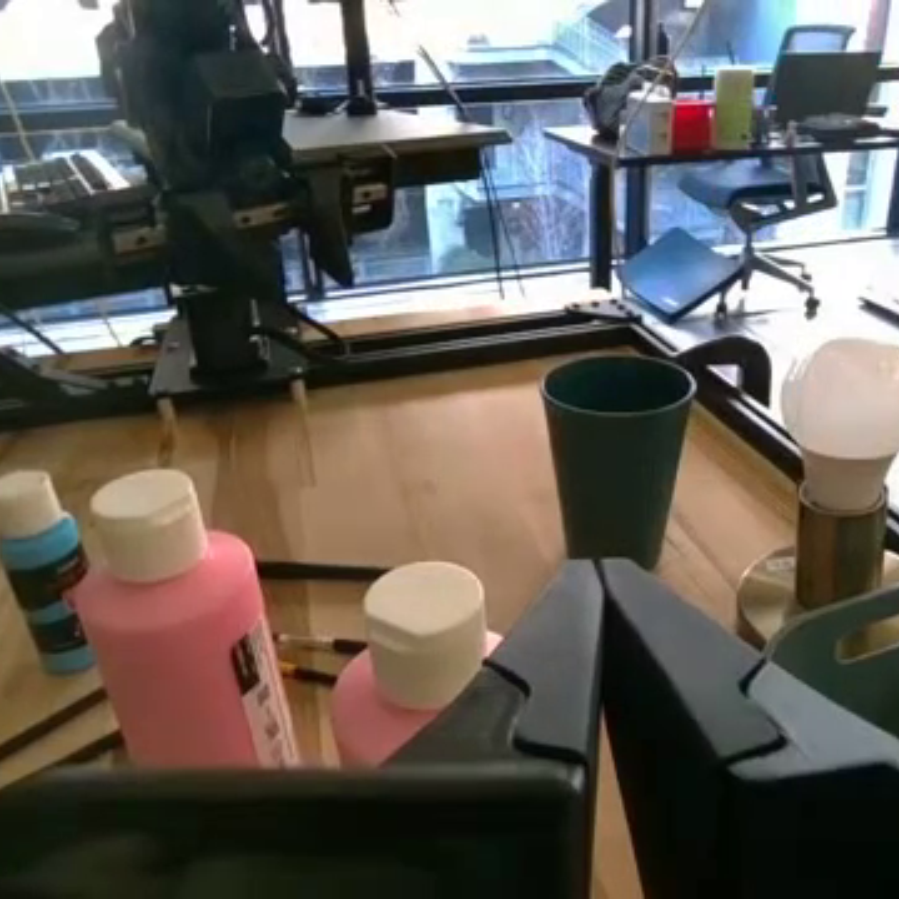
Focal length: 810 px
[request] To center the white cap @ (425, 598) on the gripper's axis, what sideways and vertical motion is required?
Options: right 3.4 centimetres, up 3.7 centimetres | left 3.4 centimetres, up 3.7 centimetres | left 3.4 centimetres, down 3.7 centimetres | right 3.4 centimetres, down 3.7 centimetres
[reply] left 3.4 centimetres, down 3.7 centimetres
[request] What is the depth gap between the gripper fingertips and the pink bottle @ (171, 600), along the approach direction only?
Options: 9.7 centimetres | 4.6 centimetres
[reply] 9.7 centimetres
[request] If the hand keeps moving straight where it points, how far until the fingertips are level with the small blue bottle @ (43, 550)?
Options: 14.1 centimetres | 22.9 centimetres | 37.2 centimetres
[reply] 22.9 centimetres
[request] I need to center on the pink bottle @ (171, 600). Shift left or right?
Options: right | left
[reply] left
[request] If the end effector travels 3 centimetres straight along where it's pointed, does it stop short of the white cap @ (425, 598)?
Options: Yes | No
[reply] Yes
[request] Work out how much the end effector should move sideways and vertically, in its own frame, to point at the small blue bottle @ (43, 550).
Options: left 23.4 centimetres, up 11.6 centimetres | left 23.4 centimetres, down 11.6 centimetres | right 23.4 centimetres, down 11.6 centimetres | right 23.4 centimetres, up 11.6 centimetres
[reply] left 23.4 centimetres, down 11.6 centimetres
